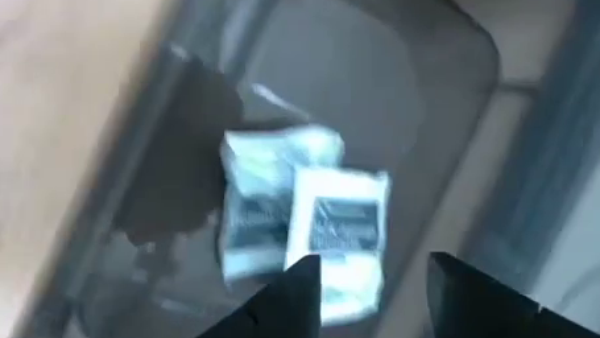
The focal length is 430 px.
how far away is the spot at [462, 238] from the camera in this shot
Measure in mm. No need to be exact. 190 millimeters.
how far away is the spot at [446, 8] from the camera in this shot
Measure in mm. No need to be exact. 167 millimeters.
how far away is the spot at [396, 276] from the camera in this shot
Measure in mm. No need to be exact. 181 millimeters.
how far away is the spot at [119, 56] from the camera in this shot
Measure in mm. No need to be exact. 133 millimeters.
